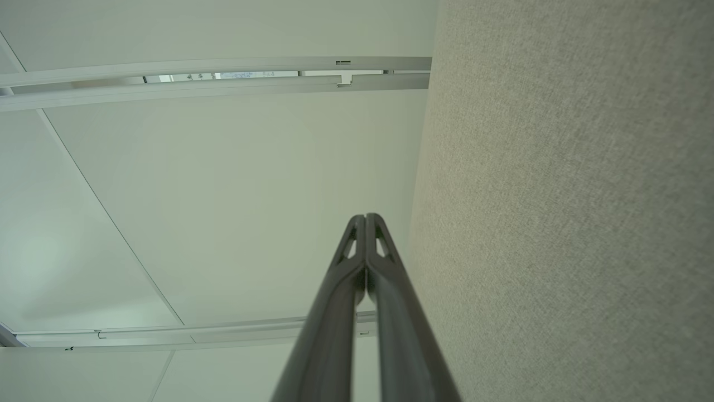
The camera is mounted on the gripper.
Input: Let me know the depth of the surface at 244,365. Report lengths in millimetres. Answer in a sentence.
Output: The range from the camera to the surface at 244,365 is 1114 mm.
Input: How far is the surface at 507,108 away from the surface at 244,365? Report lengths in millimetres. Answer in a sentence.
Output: The distance separating the surface at 507,108 and the surface at 244,365 is roughly 1308 mm.
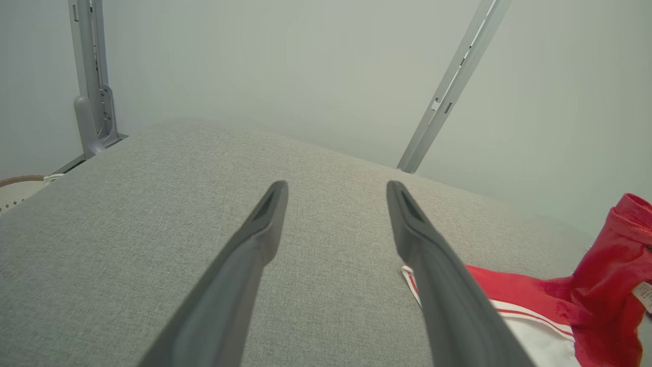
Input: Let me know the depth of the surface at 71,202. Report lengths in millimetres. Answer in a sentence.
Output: The range from the camera to the surface at 71,202 is 252 mm.
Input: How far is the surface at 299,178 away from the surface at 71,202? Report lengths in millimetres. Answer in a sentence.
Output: The distance separating the surface at 299,178 and the surface at 71,202 is roughly 269 mm.
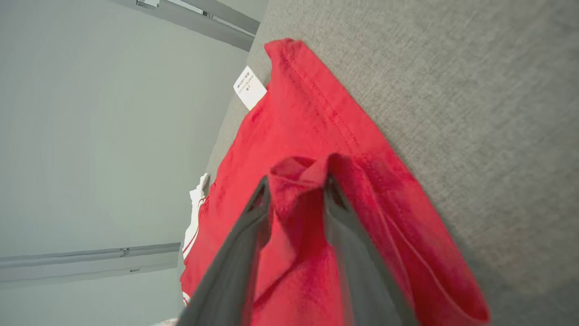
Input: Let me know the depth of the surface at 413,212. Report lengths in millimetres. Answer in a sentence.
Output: The range from the camera to the surface at 413,212 is 98 mm.
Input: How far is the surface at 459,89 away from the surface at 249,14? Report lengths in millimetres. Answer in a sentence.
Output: The distance separating the surface at 459,89 and the surface at 249,14 is roughly 552 mm.
